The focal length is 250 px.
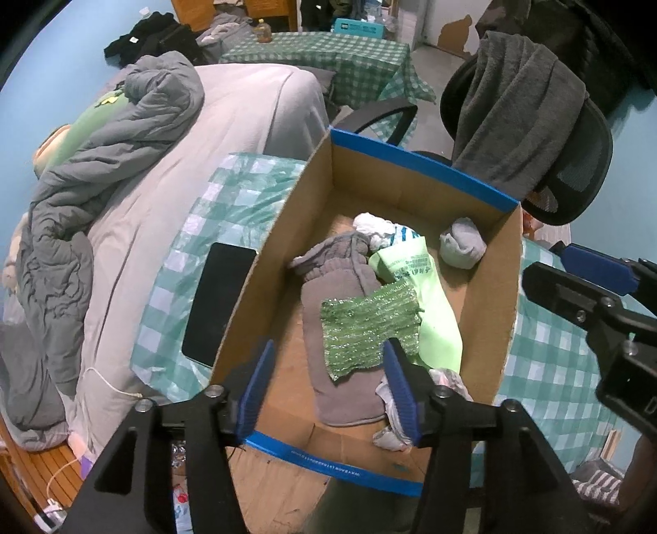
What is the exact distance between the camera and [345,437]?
24.6 cm

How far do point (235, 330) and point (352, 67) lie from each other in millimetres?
1448

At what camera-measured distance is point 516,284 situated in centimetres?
18.5

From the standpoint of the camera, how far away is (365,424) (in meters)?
0.255

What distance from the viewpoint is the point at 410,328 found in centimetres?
24.3

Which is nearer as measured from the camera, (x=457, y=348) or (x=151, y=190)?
(x=457, y=348)

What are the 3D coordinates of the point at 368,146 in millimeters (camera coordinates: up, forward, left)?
(136, 237, -43)

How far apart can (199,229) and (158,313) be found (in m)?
0.134

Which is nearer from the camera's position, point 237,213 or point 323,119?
point 237,213

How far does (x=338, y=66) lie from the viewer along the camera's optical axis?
102.1cm

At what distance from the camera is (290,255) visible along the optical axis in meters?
0.267

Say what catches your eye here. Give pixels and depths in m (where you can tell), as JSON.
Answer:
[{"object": "grey knitted glove", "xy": [341, 267], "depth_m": 0.251}, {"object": "pale green printed sheet", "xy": [415, 263], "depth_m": 0.254}, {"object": "grey towel", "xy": [518, 111]}, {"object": "sparkly green cloth", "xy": [366, 325], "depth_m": 0.228}, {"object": "rolled grey sock", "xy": [462, 247], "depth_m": 0.261}, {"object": "rumpled grey duvet", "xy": [103, 164]}]

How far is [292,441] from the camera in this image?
0.620 feet

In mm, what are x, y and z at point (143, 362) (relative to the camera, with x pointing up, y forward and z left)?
(-120, 269, 257)

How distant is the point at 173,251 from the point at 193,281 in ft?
0.207

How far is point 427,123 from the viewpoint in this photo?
1256 mm

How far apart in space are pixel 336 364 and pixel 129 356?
0.667 m

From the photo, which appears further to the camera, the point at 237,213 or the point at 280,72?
the point at 280,72
